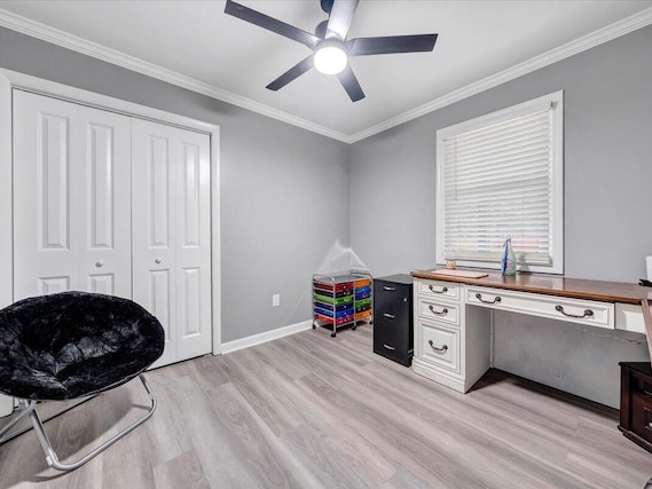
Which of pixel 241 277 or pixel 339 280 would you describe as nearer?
pixel 241 277

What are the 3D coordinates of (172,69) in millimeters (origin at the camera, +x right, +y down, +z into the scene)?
(-1243, -1414, 2207)

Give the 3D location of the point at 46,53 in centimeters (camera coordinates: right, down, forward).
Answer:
(-184, -126, 178)

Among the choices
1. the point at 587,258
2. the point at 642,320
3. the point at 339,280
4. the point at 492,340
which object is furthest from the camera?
the point at 339,280

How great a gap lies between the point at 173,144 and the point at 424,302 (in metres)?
2.45

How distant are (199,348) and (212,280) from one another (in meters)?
0.62

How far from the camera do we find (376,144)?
3.37 meters

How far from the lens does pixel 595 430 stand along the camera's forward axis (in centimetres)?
159

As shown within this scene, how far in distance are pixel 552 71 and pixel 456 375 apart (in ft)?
7.62

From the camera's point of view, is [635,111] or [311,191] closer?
[635,111]

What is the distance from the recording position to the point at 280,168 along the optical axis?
3.01 metres

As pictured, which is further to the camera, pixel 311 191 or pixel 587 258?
pixel 311 191

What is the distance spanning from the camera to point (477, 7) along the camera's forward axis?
1.64 m

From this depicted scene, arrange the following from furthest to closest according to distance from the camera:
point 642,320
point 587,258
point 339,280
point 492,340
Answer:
point 339,280 → point 492,340 → point 587,258 → point 642,320

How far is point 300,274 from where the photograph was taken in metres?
3.22

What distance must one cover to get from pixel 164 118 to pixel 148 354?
1.81 m

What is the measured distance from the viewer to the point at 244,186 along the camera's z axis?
107 inches

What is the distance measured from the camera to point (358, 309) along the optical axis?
10.7ft

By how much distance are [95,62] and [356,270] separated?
3139 mm

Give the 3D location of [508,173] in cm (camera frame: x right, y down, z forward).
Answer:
(149, -58, 229)

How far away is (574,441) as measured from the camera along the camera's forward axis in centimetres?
150

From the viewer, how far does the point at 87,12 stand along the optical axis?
5.39 feet

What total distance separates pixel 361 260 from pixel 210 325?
195 cm
